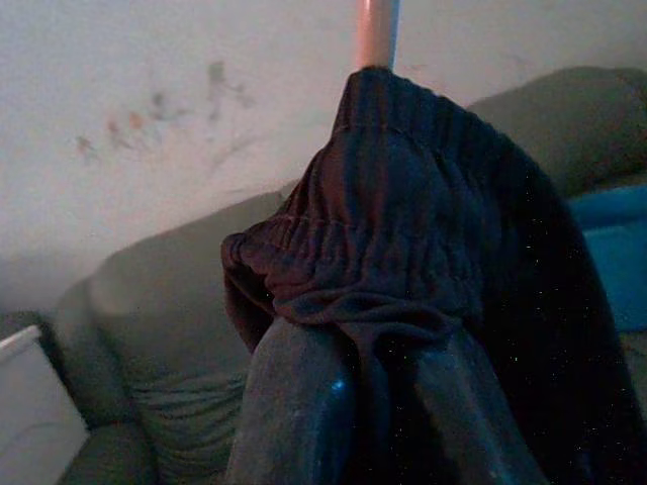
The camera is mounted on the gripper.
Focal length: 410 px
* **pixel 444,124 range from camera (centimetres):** 9
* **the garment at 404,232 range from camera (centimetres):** 8
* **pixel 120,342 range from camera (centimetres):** 85
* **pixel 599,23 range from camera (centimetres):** 90
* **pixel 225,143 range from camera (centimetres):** 94
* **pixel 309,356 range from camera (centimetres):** 6
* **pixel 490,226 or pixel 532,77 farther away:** pixel 532,77
